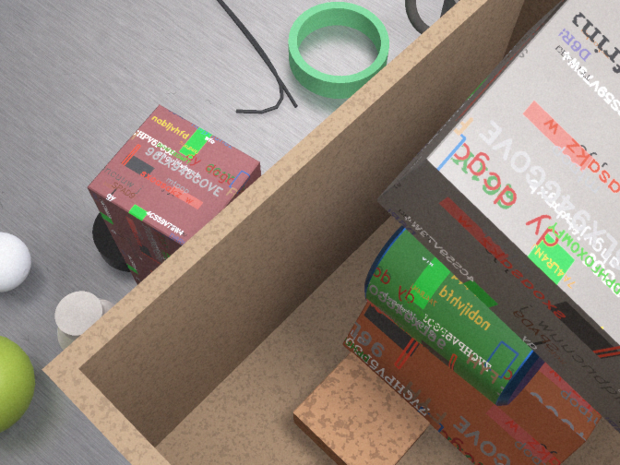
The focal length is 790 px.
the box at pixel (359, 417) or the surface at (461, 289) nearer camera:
The surface at (461, 289).
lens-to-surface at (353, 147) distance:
0.474 m.
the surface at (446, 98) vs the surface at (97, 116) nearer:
The surface at (446, 98).
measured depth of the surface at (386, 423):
0.555 m.
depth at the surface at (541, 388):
0.506 m.
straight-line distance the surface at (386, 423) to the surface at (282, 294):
0.116 m.
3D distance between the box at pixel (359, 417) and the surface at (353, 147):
0.200 m.
